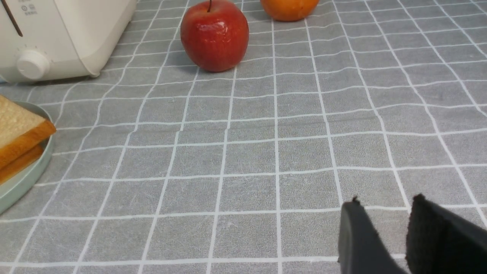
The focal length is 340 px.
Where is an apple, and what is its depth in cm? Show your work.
Pixel: (214, 23)
Edge pixels: (180, 36), (249, 36)
Span in the image = 249 − 180 = 69 px
Actual span ≈ 8.2 cm
Depth = focal length × actual span / span in the image = 340 × 8.2 / 69 = 40.4 cm
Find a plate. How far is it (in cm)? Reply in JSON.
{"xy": [17, 185], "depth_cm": 30.6}
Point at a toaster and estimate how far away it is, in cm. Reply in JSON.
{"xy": [61, 33], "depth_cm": 39.4}
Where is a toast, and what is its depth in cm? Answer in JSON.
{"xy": [26, 128], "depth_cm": 31.4}
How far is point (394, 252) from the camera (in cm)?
24.0
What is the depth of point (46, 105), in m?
0.429
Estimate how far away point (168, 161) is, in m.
0.333
